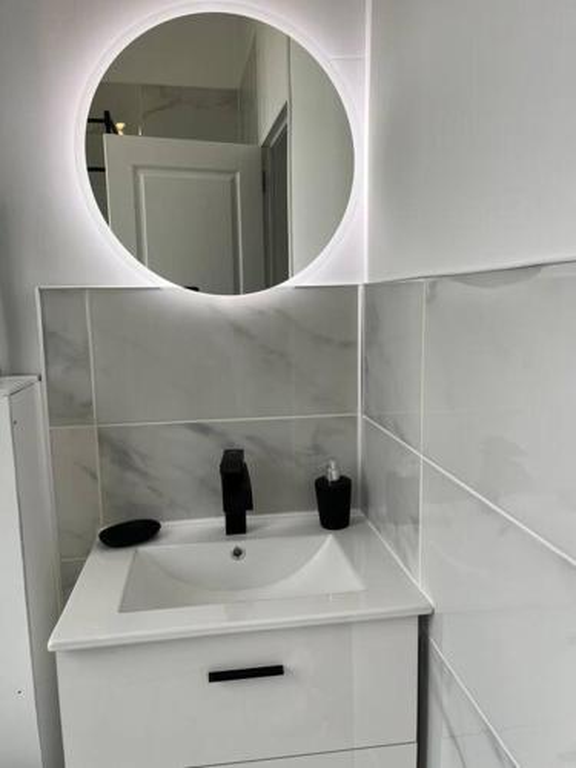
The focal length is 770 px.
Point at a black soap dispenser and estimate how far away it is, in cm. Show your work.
Location: (334, 498)
Opposite edges: (332, 460), (335, 529)
Apparent size = sqrt((335 - 332)^2 + (529 - 460)^2) = 69 px
Actual size: about 14.3 cm
Distance = focal length * actual size / apparent size = 770 * 14.3 / 69 = 159.6 cm
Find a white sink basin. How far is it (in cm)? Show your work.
Location: (231, 584)
Opposite edges: (68, 602), (400, 569)
Apparent size = sqrt((400 - 68)^2 + (602 - 569)^2) = 334 px
Actual size: about 64.6 cm
Distance = focal length * actual size / apparent size = 770 * 64.6 / 334 = 148.9 cm
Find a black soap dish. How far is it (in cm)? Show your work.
Location: (129, 533)
Opposite edges: (99, 538), (160, 526)
Apparent size = sqrt((160 - 99)^2 + (538 - 526)^2) = 62 px
Actual size: about 12.7 cm
Distance = focal length * actual size / apparent size = 770 * 12.7 / 62 = 157.7 cm
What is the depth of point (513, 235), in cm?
105.4
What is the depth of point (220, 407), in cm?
162.3
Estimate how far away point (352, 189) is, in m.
1.621
